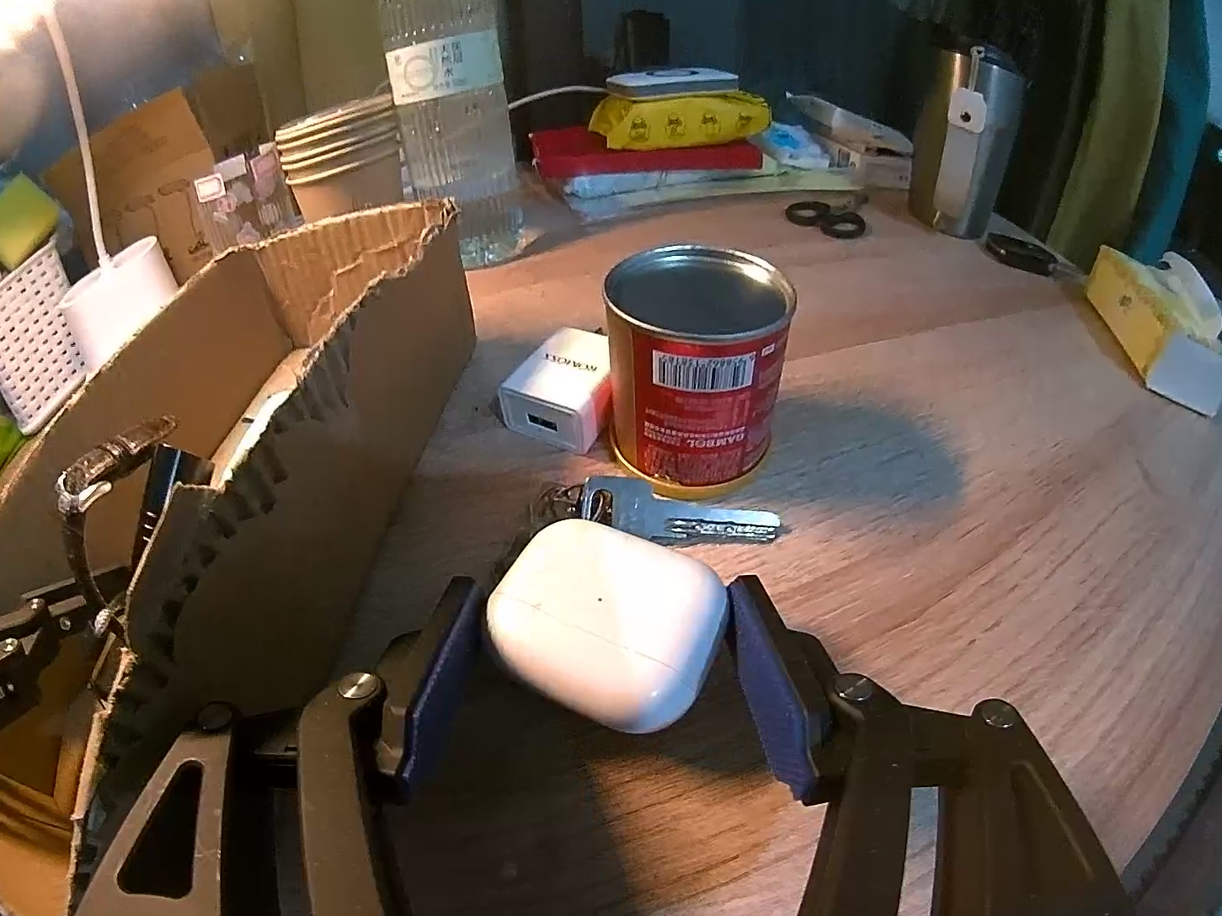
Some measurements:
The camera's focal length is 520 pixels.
How far would I have to move to get from the red can located at (700, 377) to the white charger located at (556, 395) in a straight line? Report lengths in mm. -> Between the red can and the white charger, the distance is 57 mm.
Could you tell me the width of the red can? Report lengths in mm. -> The real width of the red can is roughly 47 mm.
Which one is more distant from the lens: the white charger or the steel tumbler? -> As for the white charger and the steel tumbler, the farther away is the steel tumbler.
What's the biggest dimension of the red can? Report lengths in mm. -> Judging from the image, the red can is about 79 mm long.
Depth check: which is nearer the camera, the white earbud case or the red can? -> Between the white earbud case and the red can, the lens is nearest to the white earbud case.
